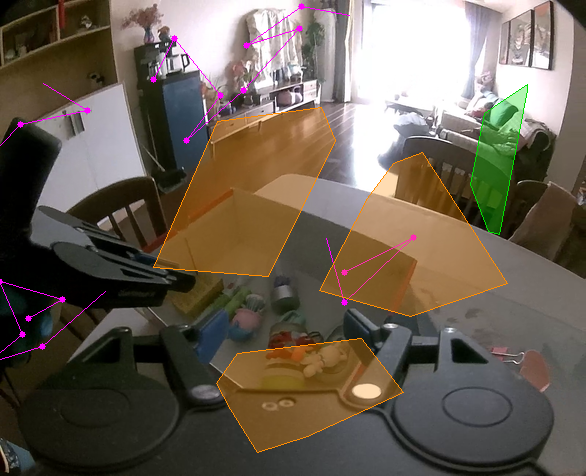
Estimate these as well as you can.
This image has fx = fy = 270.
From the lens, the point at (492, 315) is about 34 cm away.
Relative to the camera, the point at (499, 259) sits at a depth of 42 cm.
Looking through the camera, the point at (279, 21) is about 268 cm away.
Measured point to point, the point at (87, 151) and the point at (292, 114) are 291 cm apart.
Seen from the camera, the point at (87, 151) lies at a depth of 134 cm.
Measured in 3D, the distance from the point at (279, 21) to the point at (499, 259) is 383 cm.
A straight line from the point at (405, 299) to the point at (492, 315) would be 16 cm long.
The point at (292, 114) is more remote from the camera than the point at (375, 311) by 321 cm.
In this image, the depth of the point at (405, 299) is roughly 37 cm.
